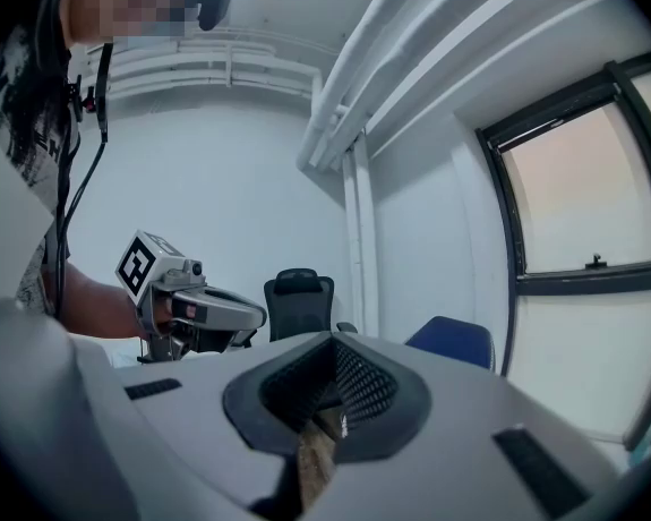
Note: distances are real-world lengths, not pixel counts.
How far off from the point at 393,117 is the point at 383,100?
0.246m

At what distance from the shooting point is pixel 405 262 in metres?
1.028

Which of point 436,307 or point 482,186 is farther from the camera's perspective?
point 436,307

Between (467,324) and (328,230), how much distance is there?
1.241m

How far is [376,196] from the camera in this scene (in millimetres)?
1265

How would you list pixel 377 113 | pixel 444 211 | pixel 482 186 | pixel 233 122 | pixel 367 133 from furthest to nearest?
pixel 233 122, pixel 367 133, pixel 377 113, pixel 444 211, pixel 482 186

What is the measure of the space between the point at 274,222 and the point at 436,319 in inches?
50.45

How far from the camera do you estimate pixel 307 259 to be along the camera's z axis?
56.54 inches

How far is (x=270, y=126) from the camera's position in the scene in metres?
1.360

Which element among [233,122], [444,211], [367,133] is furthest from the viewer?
[233,122]

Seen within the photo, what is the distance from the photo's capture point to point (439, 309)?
0.794 meters

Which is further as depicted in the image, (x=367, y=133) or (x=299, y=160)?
(x=299, y=160)

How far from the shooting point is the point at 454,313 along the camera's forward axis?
710 millimetres

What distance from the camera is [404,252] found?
103.3 cm

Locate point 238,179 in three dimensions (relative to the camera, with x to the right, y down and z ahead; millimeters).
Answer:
(-735, -671, 1257)

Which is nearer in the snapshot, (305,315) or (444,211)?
(444,211)

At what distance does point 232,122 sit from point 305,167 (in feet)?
2.803

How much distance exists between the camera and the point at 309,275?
123.4 centimetres

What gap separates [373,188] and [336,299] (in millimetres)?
1005

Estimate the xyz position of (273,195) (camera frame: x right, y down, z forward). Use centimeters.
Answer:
(-44.5, -55.0, 135.9)

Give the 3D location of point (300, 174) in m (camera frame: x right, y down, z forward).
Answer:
(-0.232, -0.784, 1.452)

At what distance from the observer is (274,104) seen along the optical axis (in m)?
1.376

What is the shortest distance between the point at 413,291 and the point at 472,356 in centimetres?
55.9
